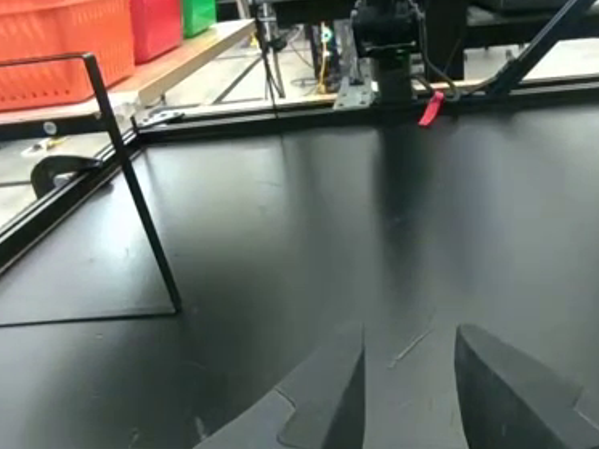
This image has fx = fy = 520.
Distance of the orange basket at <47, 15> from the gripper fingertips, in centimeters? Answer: 32.3 cm
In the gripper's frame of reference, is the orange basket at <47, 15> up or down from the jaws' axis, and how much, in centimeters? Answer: 8.5 cm up
